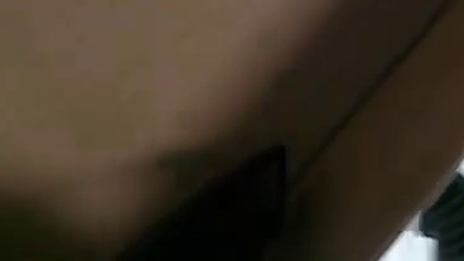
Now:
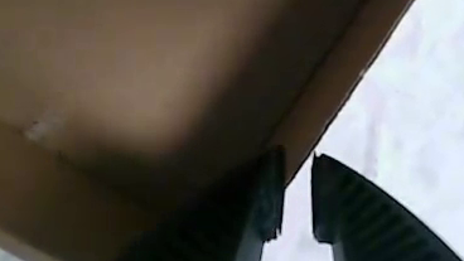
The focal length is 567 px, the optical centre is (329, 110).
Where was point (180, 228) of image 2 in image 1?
on the gripper
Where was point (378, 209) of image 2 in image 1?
on the gripper
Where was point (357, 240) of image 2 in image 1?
on the gripper
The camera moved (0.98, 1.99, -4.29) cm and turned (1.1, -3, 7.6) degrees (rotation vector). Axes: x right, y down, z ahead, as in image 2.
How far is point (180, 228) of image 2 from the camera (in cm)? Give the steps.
In image 1: it moves with the camera, so can't triangulate
Depth ≈ 11.0 cm
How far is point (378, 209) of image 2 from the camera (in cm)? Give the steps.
In image 1: it moves with the camera, so can't triangulate
Depth ≈ 11.4 cm
